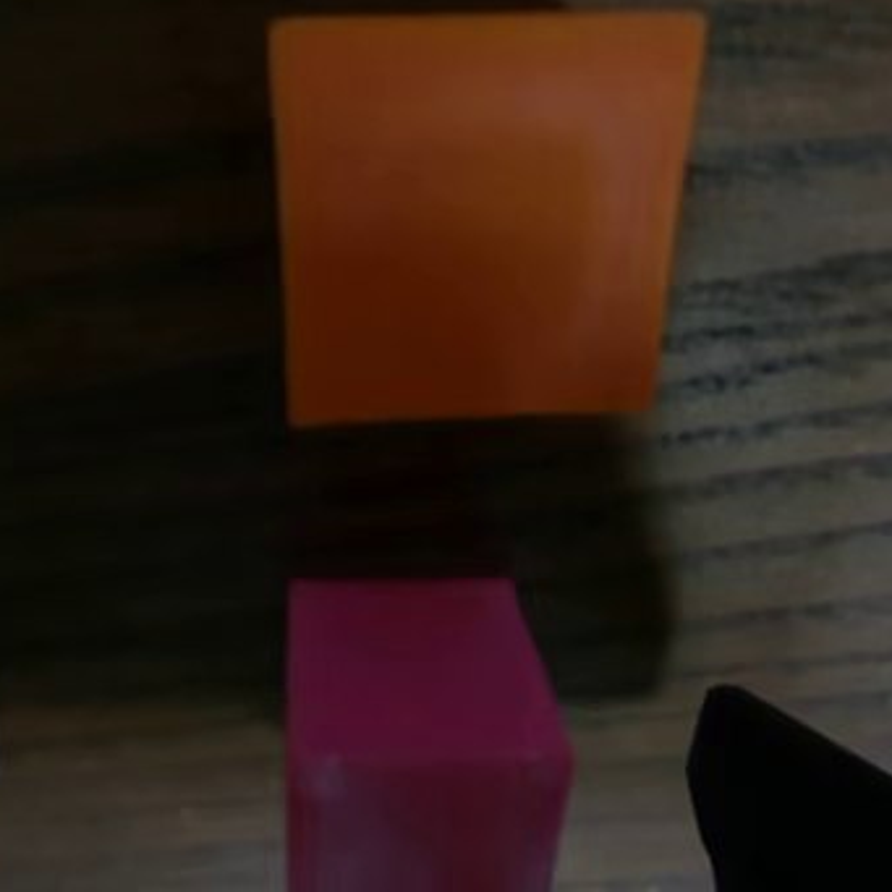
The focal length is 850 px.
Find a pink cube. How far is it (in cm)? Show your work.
Position in the image: (432, 759)
Edges: (289, 735), (563, 735)
Span in pixels = 563 - 289 = 274 px
Physical span: about 2.4 cm
Distance from the camera = focal length * physical span / span in pixels = 850 * 2.4 / 274 = 7.4 cm
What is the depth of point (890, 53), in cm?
7.4
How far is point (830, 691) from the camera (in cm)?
10.6
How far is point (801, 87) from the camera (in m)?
0.075
